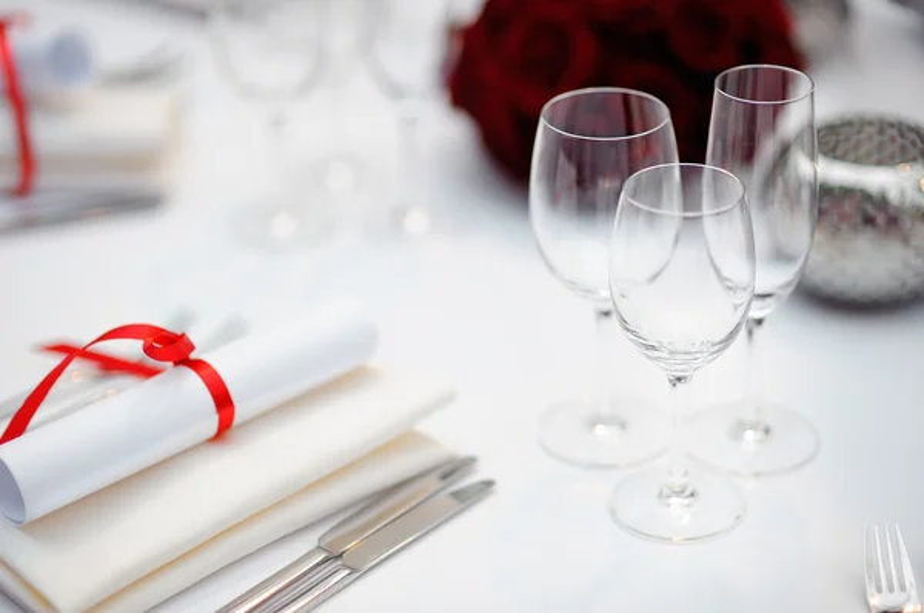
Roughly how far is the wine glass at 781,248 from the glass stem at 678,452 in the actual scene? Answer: ~0.116m
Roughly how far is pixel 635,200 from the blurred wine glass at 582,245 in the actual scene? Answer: ~0.097m
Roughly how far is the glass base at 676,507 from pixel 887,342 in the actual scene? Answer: ~0.198m
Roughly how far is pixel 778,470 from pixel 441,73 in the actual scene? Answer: ~0.424m
